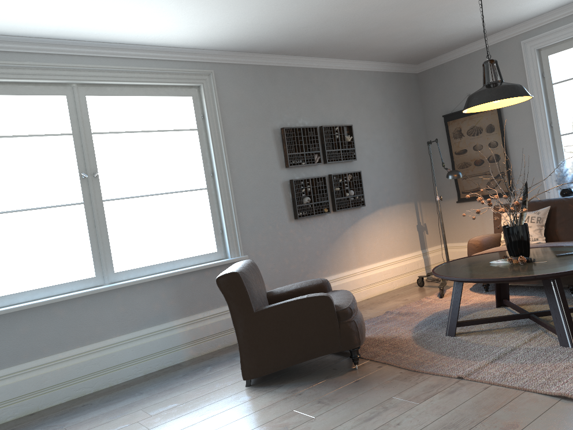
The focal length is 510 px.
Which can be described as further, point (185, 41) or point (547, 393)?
point (185, 41)

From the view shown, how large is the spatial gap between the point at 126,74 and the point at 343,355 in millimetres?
2910

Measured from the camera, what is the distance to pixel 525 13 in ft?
17.1

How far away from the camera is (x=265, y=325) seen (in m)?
3.44

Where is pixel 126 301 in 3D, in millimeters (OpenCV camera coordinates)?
(-1311, 706, 4201)

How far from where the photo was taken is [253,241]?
16.4ft

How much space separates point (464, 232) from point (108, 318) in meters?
4.49

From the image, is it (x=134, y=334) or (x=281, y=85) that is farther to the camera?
(x=281, y=85)

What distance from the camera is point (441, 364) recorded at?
3271mm

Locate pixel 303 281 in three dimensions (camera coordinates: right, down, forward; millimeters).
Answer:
(138, 540, 4158)

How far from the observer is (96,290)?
400 centimetres

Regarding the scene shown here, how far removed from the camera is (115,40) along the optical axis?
4194 mm

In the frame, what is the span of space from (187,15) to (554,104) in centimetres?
401

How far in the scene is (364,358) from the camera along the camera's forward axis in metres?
3.68

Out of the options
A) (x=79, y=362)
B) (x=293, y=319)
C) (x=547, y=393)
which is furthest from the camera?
(x=79, y=362)

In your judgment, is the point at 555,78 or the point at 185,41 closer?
the point at 185,41

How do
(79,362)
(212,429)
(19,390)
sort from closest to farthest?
1. (212,429)
2. (19,390)
3. (79,362)

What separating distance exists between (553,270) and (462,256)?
3.35 meters

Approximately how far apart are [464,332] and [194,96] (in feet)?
10.2

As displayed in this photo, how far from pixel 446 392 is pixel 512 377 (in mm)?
390

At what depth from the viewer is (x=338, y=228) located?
5.69m

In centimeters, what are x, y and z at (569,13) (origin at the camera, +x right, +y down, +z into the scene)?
(291, -207, 523)

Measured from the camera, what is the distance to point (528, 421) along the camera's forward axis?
2.39m
